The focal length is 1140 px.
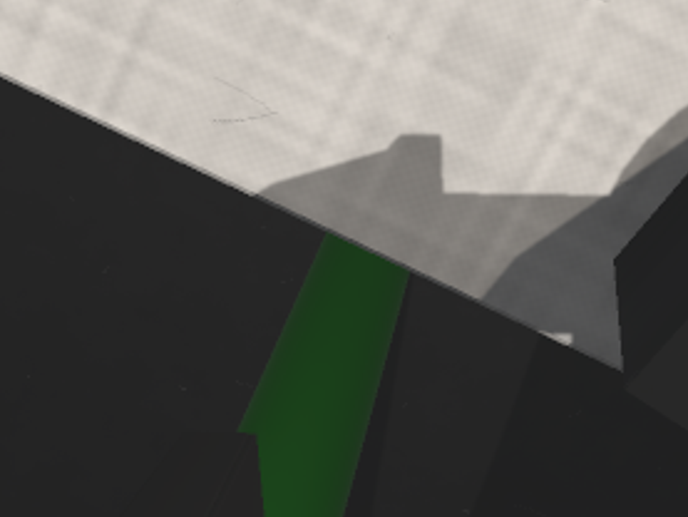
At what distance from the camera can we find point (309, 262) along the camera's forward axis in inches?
49.47

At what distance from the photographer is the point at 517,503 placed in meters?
1.36

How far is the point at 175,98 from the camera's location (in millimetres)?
236

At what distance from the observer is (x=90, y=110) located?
0.789ft

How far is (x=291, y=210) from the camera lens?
0.24 metres

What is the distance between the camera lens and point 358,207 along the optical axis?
0.24m
